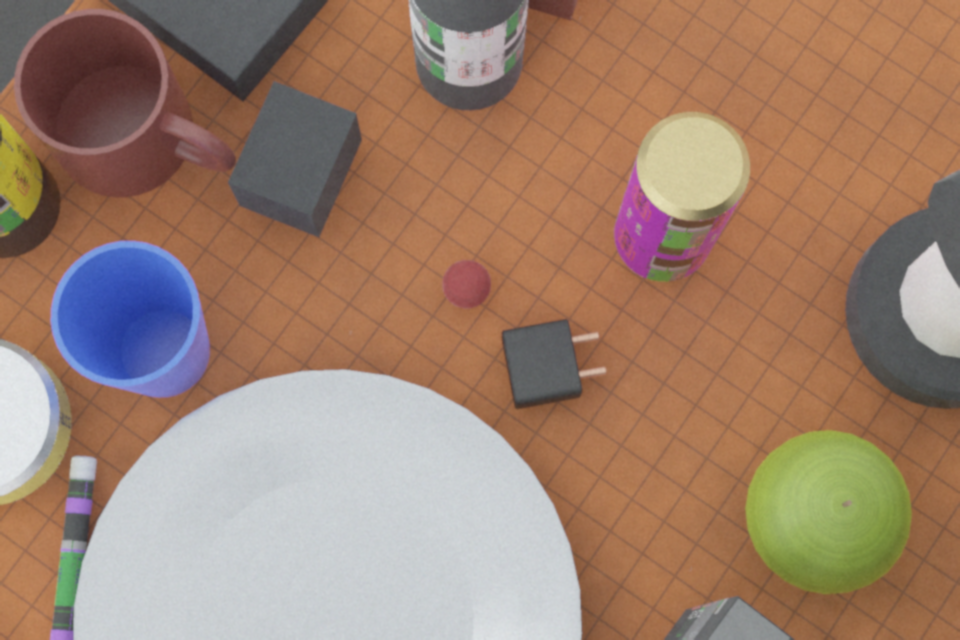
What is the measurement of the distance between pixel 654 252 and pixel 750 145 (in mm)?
114

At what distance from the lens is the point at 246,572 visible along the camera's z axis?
2.815 feet

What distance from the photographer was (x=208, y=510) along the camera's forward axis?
0.861 meters

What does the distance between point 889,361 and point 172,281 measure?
36.9 cm

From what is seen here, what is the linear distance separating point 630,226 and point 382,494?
19.1cm

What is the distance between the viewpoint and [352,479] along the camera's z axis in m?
0.868

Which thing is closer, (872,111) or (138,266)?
(138,266)

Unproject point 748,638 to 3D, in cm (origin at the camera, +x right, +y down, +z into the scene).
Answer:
(11.1, 13.2, 68.5)

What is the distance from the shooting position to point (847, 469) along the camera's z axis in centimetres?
80.2

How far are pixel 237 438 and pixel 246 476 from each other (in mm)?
21

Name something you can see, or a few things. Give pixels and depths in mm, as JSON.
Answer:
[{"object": "ball", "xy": [466, 284], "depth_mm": 868}, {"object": "block", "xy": [296, 159], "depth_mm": 861}]

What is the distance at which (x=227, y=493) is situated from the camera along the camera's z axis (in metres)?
0.863

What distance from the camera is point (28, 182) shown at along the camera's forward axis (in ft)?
2.753

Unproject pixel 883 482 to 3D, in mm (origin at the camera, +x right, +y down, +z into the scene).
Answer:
(196, 79, 803)

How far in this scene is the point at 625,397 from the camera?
34.72 inches

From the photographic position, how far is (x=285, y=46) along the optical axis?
914mm

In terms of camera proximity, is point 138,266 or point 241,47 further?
point 241,47
